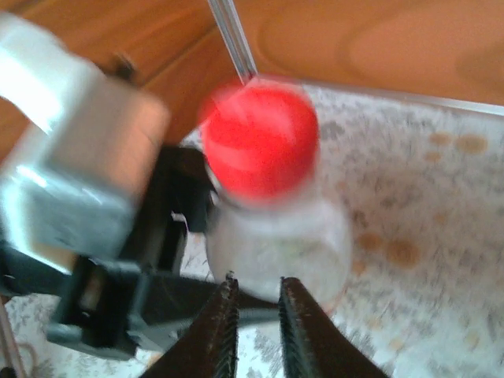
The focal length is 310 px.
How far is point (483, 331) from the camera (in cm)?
29.4
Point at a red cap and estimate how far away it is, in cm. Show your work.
Position in the image: (260, 127)
Opposite edges: (260, 83), (260, 200)
Span in pixels = 200 − 83 = 117 px
True span ≈ 2.9 cm
Depth = focal length × true span ÷ span in pixels = 310 × 2.9 ÷ 117 = 7.7 cm
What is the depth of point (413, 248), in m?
0.366
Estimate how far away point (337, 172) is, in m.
0.481
